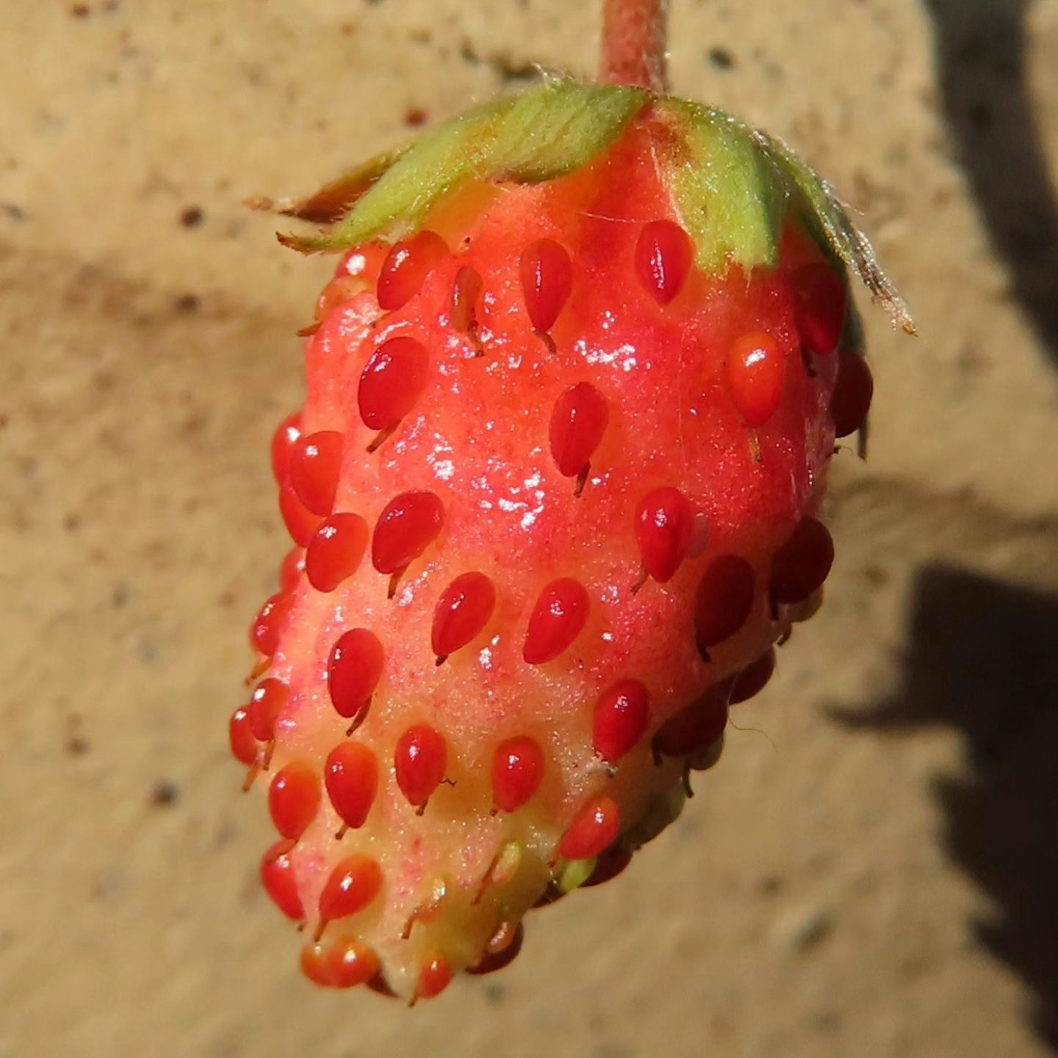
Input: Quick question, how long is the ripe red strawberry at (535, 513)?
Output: 1.4 cm
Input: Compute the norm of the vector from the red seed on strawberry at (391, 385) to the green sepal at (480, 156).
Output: 0.4 cm
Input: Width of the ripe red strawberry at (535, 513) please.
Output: 0.9 cm
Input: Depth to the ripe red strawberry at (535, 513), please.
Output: 2.7 cm
